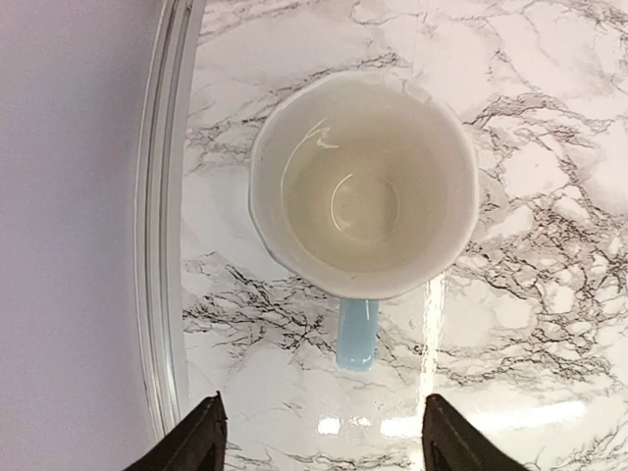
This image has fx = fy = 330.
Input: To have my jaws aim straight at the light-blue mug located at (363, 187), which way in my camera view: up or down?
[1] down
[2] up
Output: 2
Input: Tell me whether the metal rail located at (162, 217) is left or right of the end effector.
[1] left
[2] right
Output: 1
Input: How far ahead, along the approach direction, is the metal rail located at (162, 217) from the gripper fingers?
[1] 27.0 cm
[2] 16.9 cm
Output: 2
